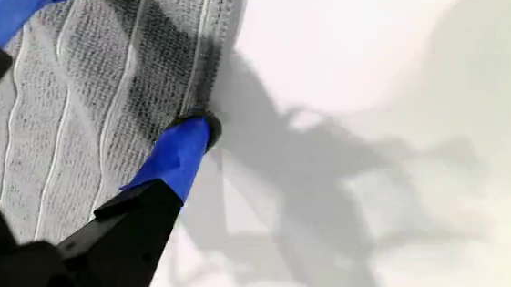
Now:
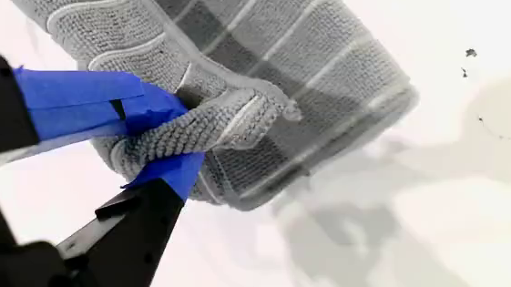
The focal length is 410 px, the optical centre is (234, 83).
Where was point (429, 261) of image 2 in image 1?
out of view
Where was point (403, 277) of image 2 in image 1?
out of view
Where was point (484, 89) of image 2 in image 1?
out of view
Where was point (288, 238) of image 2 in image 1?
out of view
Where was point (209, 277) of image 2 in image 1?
out of view
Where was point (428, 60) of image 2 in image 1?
out of view
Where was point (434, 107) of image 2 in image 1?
out of view
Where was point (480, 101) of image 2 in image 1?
out of view
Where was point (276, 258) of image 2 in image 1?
out of view
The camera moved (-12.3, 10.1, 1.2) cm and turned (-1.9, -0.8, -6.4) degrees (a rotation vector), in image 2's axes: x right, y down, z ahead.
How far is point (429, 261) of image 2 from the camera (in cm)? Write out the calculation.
Match in image 1: out of view, so can't triangulate
Depth ≈ 17.7 cm
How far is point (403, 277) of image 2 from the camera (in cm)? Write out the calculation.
Match in image 1: out of view, so can't triangulate
Depth ≈ 18.3 cm
